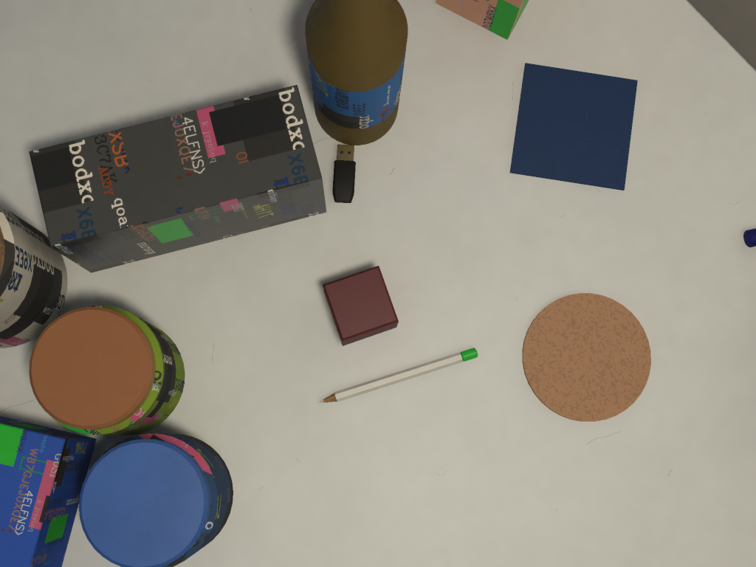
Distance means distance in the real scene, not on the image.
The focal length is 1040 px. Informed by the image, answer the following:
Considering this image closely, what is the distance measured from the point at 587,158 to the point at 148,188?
1.013ft

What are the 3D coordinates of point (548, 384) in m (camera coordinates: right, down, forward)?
(0.117, 0.069, 0.711)

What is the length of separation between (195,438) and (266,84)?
254 millimetres

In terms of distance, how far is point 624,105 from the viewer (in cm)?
74.3

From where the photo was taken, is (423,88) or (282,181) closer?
(282,181)

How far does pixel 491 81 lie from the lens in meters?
0.746

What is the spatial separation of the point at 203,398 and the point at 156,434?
0.298 ft

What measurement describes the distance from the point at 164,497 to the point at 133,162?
201mm

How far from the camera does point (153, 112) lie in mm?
737

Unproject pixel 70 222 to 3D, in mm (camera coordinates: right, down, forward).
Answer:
(-185, -37, 625)

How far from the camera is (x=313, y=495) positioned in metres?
0.701

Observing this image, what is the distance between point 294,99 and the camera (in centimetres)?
63.9

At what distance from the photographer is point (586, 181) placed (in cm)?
73.4

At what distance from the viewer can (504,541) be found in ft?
2.292

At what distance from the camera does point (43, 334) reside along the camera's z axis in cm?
60.6

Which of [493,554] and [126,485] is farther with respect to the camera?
[493,554]

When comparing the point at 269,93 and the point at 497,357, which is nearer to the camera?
the point at 269,93
